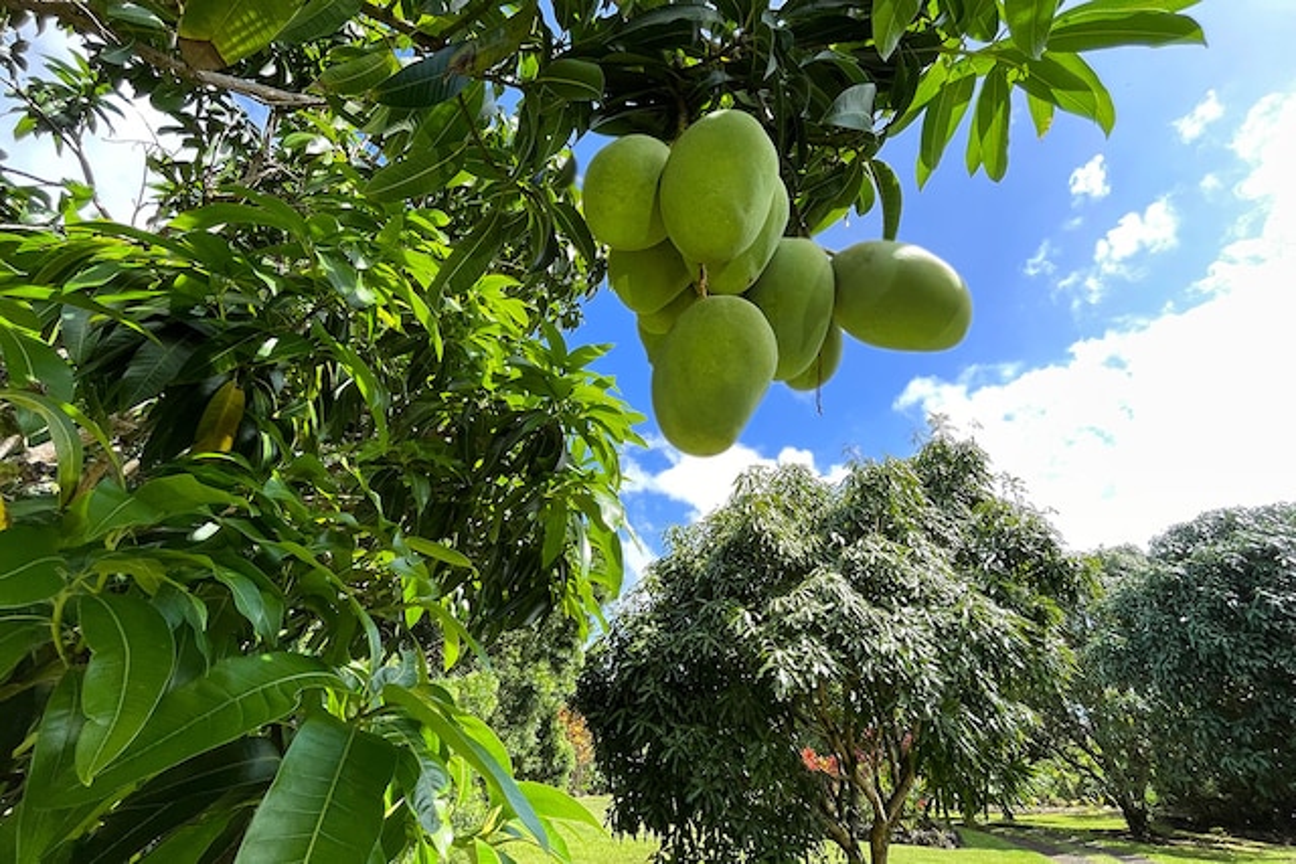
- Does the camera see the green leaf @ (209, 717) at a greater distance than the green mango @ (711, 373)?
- no
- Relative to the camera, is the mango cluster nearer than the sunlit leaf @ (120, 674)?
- no
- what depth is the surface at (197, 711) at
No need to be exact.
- The depth is 54 cm.
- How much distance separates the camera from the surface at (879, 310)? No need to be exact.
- 73 cm.
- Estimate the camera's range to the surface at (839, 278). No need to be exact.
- Its depth is about 76 cm.
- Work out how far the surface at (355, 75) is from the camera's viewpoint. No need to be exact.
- I'd estimate 79 cm.
